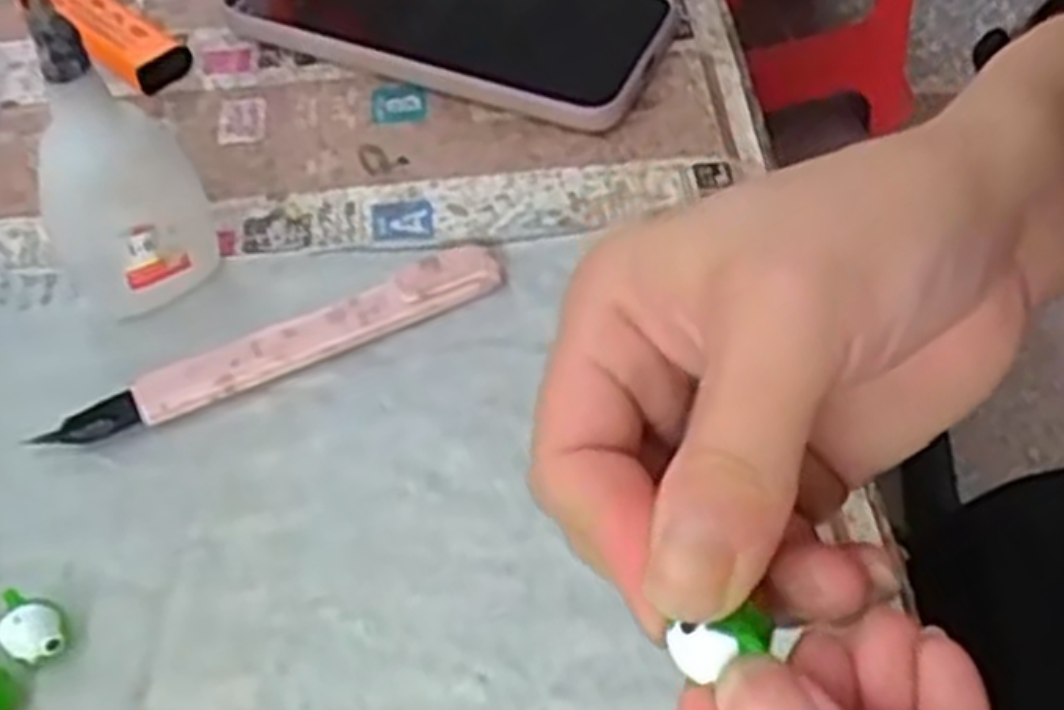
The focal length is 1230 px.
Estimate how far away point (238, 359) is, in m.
0.36
